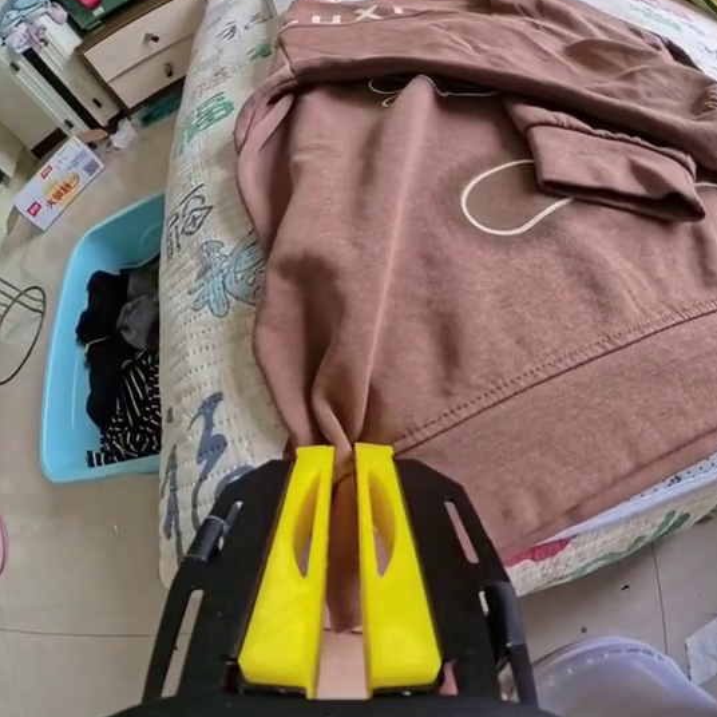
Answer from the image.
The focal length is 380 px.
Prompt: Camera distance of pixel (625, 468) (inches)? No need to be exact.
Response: Pixel (625, 468) is at a depth of 6 inches.

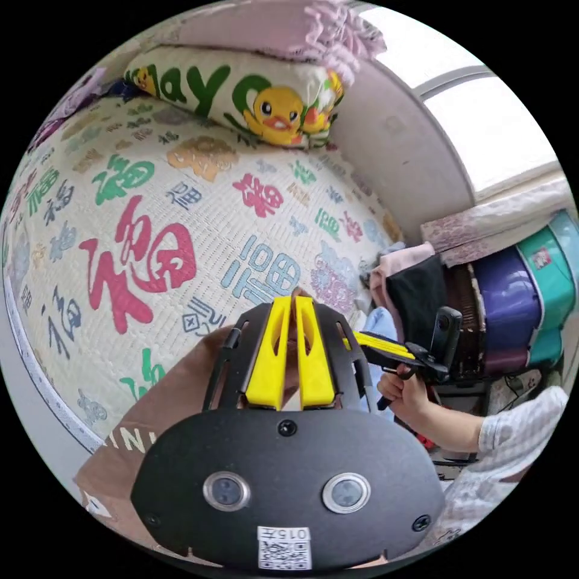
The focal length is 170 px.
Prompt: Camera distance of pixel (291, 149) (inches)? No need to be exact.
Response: Pixel (291, 149) is at a depth of 19 inches.

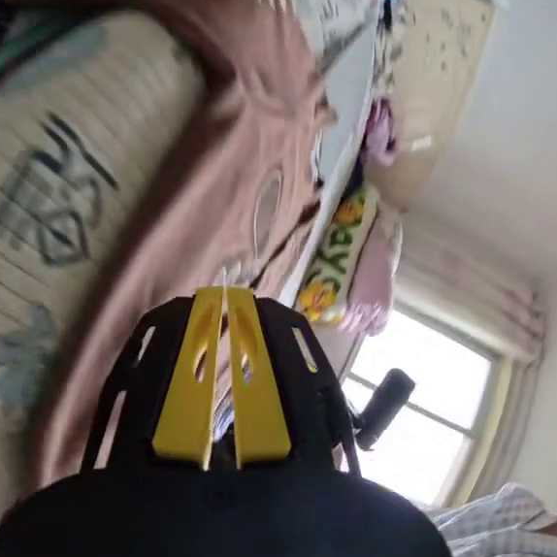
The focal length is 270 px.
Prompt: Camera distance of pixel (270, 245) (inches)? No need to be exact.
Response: Pixel (270, 245) is at a depth of 19 inches.

